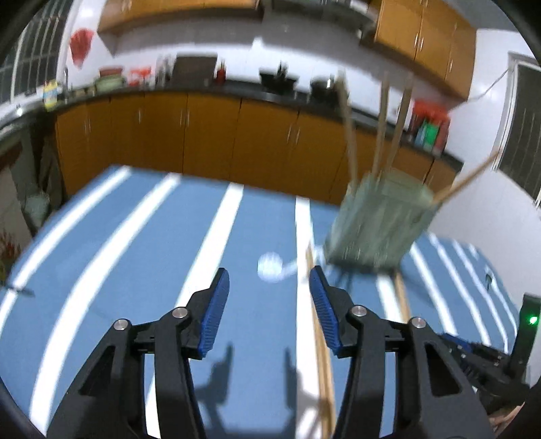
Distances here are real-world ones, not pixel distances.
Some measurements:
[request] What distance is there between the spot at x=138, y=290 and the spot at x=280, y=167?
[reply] I'd say 1.35 meters.
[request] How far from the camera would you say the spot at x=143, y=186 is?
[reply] About 0.35 meters from the camera.
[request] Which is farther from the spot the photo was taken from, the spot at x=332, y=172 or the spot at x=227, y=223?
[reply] Looks like the spot at x=332, y=172.
